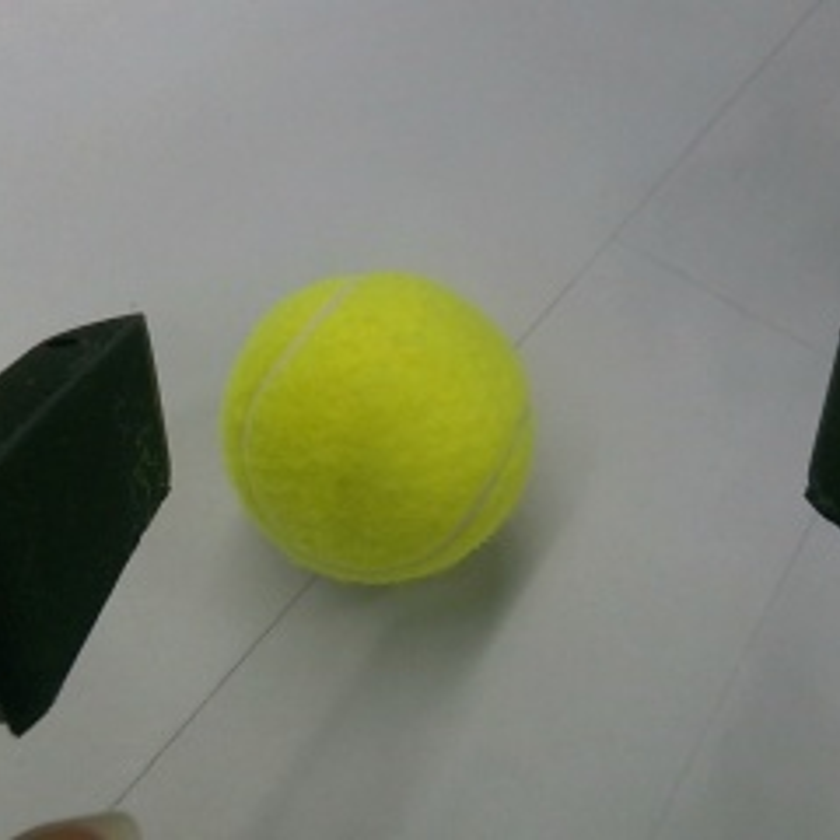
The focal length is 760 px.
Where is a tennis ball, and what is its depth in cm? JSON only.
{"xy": [376, 425], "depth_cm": 13.6}
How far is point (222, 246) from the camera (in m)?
0.24
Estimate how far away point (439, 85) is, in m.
0.29
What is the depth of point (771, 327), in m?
0.23
